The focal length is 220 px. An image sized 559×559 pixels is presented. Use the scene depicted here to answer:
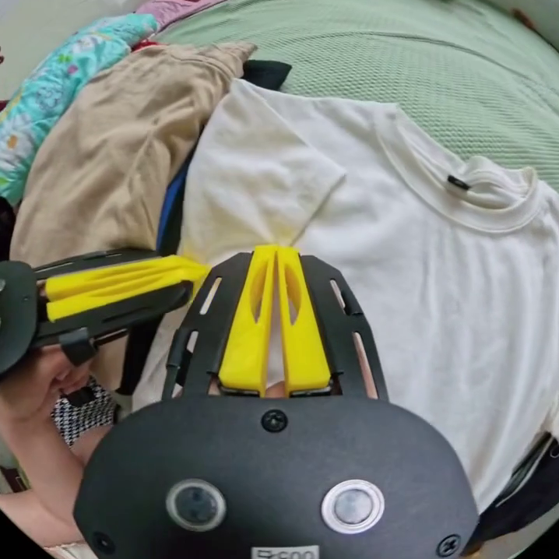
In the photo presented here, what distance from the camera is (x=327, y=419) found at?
0.05 m

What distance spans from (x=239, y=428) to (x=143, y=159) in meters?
0.23

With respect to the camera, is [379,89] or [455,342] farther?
[379,89]

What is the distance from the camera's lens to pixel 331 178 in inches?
7.91

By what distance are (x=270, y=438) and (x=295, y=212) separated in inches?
7.43

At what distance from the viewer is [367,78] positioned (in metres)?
0.20

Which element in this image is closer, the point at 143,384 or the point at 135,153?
the point at 135,153

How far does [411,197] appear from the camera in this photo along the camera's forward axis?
0.18m

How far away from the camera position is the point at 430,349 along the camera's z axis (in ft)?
0.57

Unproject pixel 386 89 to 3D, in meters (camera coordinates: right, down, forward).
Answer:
(0.143, -0.246, 0.194)

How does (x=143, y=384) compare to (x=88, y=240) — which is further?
(x=143, y=384)

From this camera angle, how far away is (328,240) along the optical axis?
0.652 ft

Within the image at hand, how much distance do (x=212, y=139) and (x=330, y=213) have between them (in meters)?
0.14

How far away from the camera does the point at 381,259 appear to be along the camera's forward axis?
189mm

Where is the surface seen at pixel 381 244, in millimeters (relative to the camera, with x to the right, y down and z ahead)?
(96, -31, 189)

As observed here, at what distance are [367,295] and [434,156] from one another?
0.562 ft

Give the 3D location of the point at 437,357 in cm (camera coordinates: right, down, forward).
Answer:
(15.1, 8.0, 17.2)

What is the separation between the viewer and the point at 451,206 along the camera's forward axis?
0.17 m

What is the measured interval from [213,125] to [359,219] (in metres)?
0.17

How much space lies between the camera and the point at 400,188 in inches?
7.32

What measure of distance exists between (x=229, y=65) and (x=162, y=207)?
0.17 meters
